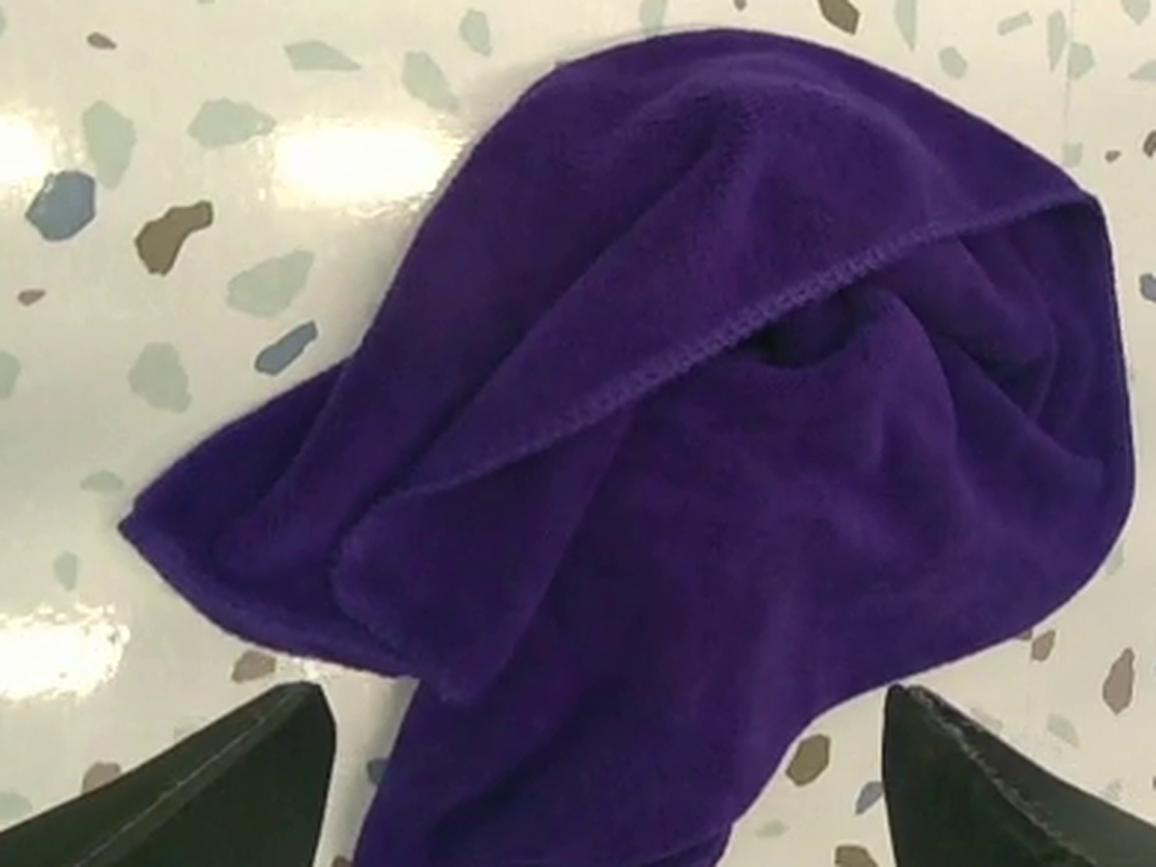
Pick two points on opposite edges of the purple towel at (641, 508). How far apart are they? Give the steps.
Real size ≈ 22.6 cm
Endpoints: (381, 780), (1001, 132)
Apparent size = √((1001 - 381)² + (780 - 132)²) = 897 px
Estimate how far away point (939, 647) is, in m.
0.31
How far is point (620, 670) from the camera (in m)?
0.26
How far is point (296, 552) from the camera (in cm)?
25.4
